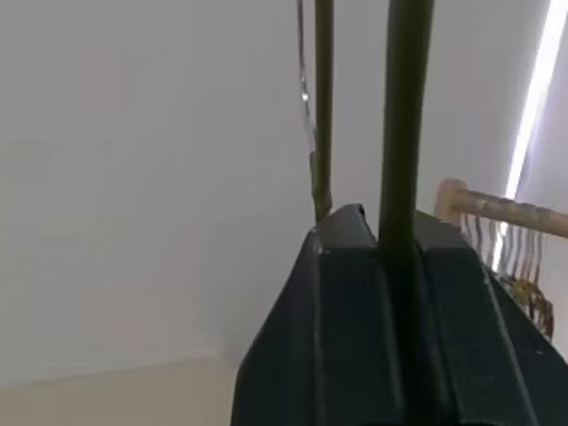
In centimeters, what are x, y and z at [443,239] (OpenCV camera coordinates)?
(1.8, 0.3, 7.6)

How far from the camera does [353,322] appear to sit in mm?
68

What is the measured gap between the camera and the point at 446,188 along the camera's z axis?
829mm

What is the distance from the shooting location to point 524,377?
6.4 cm

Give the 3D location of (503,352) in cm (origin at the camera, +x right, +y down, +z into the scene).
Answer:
(2.1, 1.3, 6.5)

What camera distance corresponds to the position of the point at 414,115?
7.3 centimetres

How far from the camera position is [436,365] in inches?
2.53

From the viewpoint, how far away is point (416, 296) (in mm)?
71

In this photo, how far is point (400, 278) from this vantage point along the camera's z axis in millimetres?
76

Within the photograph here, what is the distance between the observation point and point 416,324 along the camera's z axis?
70 mm

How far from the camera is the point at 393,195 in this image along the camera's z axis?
0.076 meters
